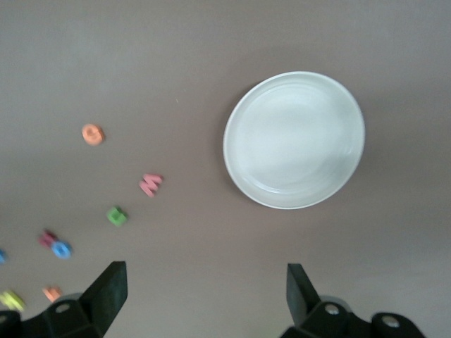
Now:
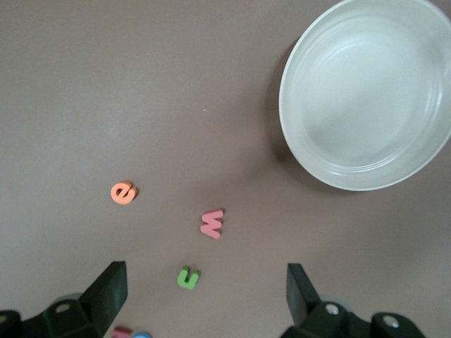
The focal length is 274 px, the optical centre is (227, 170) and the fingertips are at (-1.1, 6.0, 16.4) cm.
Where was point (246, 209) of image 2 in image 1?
[179, 184]
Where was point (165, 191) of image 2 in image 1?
[125, 147]
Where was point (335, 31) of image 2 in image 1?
[289, 87]
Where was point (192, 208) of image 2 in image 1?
[139, 167]
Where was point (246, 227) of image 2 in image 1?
[175, 197]
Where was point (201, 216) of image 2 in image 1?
[143, 174]
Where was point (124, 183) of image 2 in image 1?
[96, 127]
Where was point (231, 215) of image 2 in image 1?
[167, 184]
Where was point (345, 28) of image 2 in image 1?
[296, 88]
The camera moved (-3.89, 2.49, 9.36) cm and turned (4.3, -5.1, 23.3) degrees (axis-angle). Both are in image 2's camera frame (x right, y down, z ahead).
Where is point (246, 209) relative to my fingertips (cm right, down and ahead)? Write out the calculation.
In image 1: (179, 184)
Lens distortion: small
Without the rotation = (179, 184) rotated by (-4.3, 5.1, -23.3) degrees = (216, 217)
Shift in x = 216 - 246 = -30 px
Pixels from centre = 216 - 227 = -11 px
Depth = (focal length × move right - pixels from centre × move ahead) / shift = (274 × (-3.89) - (-11) × 9.36) / (-30) = (-1065.86 - (-102.96)) / (-30) = -962.9 / (-30) = 32.1 cm
Right of the camera = (x - centre x) × depth / focal length = (246 - 227) × 32.1 / 274 = 2.2 cm
Down from the camera = (y - centre y) × depth / focal length = (209 - 170) × 32.1 / 274 = 4.6 cm
Offset = (right, down, depth) - fingertips = (2.2, 4.6, 32.1) - (-1.1, 6.0, 16.4) = (3.3, -1.4, 15.7) cm
Between the fingers? no
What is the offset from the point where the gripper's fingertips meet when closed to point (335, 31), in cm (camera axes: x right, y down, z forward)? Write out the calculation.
In image 1: (289, 87)
Lens distortion: small
Without the rotation = (289, 87) rotated by (-4.3, 5.1, -23.3) degrees = (279, 85)
Shift in x = 279 - 335 = -56 px
Pixels from centre = 279 - 227 = 52 px
Depth = (focal length × move right - pixels from centre × move ahead) / shift = (274 × (-3.89) - 52 × 9.36) / (-56) = (-1065.86 - 486.72) / (-56) = -1552.58 / (-56) = 27.7 cm
Right of the camera ≈ 11.1 cm
Down from the camera ≈ -14.2 cm
Offset = (right, down, depth) - fingertips = (11.1, -14.2, 27.7) - (-1.1, 6.0, 16.4) = (12.2, -20.2, 11.3) cm
Between the fingers? no
